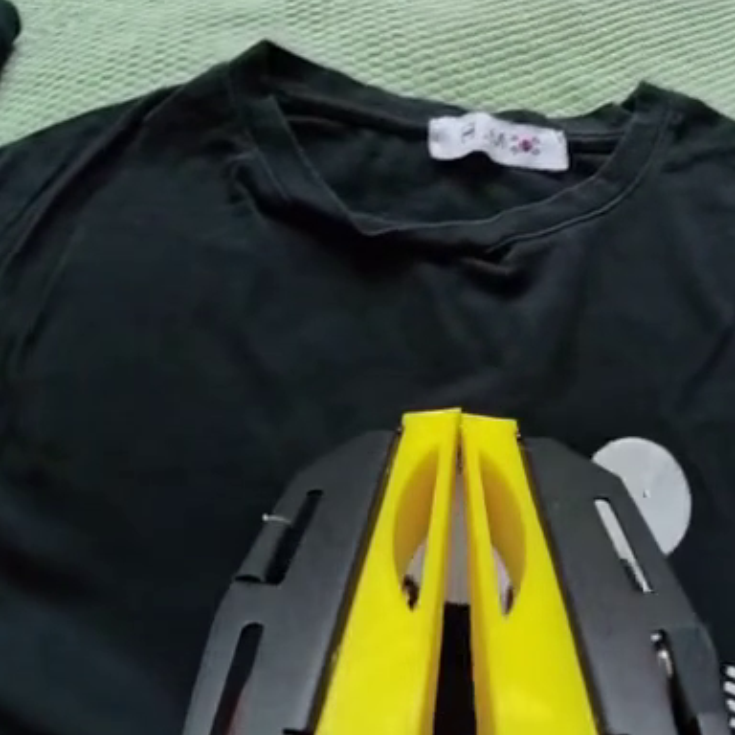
(1) Can you tell how far the spot at (383, 138) is from the camera, in centimetres?
Solution: The spot at (383, 138) sits about 29.1 cm away.
(2) Which is at less depth: the spot at (201, 272) or the spot at (607, 25)?
Solution: Should be the spot at (201, 272).
(3) Estimate the camera's range to the spot at (332, 307). Answer in centimetres.
Solution: Its depth is about 25.7 cm.
